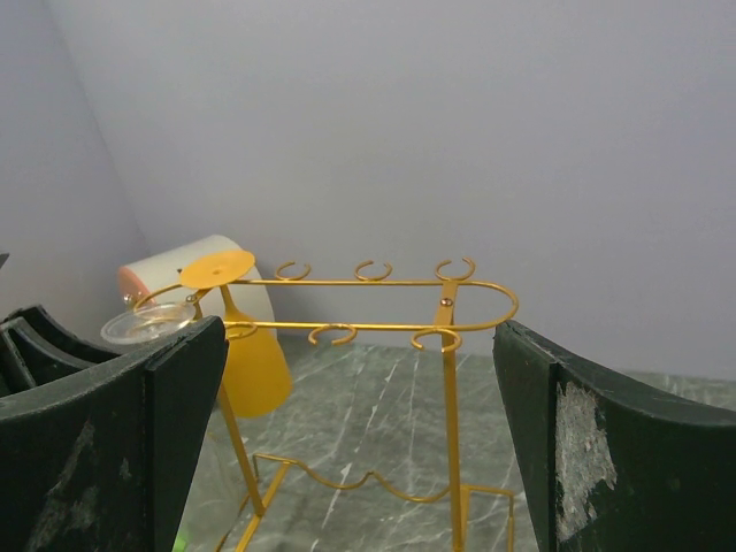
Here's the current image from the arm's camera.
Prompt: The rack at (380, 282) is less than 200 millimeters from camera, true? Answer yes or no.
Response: no

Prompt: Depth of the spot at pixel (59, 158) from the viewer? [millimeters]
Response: 770

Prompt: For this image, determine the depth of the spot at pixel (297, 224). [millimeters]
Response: 805

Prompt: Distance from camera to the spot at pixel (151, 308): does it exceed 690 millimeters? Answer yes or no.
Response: no

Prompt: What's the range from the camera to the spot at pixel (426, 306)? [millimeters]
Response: 803

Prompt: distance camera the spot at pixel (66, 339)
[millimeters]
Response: 361

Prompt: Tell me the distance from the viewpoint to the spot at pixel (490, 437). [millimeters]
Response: 644

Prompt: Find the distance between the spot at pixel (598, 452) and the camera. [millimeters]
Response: 78

